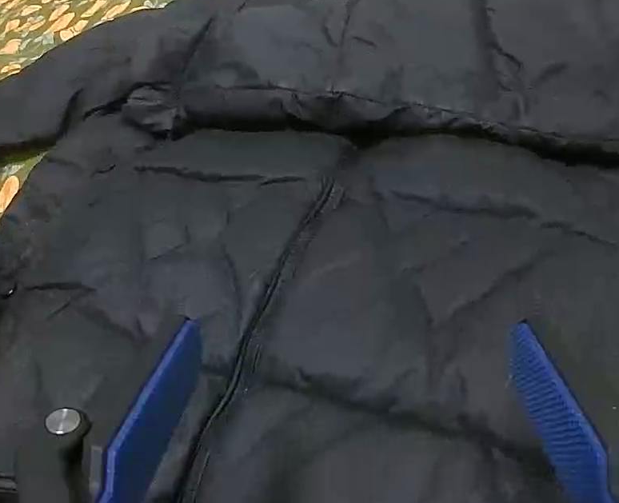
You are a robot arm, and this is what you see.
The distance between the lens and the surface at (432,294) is 21.6 cm.
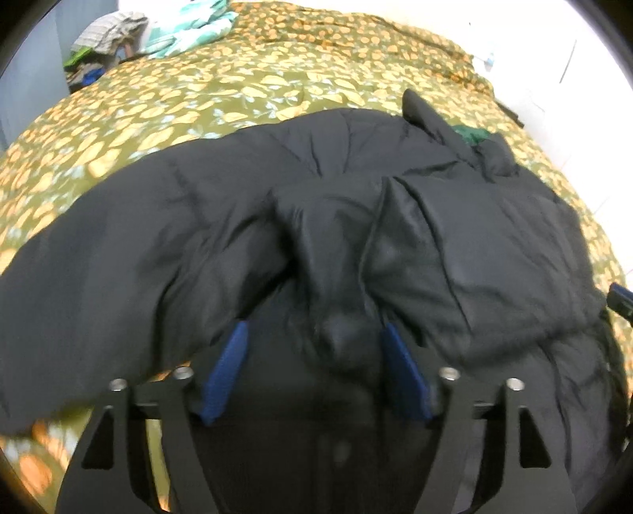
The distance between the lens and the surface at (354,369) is 10.1 cm.
